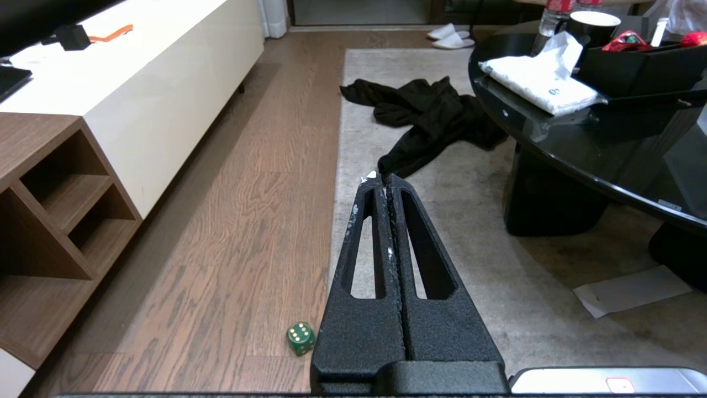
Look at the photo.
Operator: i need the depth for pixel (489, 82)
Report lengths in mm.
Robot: 723 mm.
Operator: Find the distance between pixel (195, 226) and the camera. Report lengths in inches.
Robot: 40.4 in.
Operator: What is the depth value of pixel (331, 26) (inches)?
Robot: 89.2 in.
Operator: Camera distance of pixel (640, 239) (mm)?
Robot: 939 mm.
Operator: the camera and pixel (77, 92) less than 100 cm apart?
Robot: Yes.
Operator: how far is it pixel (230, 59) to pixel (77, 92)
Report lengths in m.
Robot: 0.702 m.
